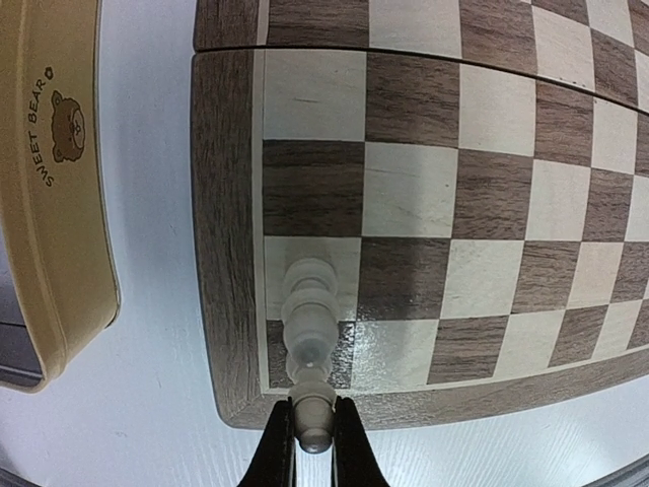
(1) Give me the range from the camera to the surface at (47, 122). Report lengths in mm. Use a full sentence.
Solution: Seen from the camera, the surface at (47, 122) lies at a depth of 89mm.
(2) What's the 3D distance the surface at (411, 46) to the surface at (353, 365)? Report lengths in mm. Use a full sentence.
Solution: The real-world distance between the surface at (411, 46) and the surface at (353, 365) is approximately 111mm.
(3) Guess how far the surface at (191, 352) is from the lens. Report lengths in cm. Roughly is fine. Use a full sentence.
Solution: The z-distance from the camera to the surface at (191, 352) is 15cm.
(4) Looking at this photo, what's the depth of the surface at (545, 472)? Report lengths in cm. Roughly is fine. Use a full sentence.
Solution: Seen from the camera, the surface at (545, 472) lies at a depth of 18cm.
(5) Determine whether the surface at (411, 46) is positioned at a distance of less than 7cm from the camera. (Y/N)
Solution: N.
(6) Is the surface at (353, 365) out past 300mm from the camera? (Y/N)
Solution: N.
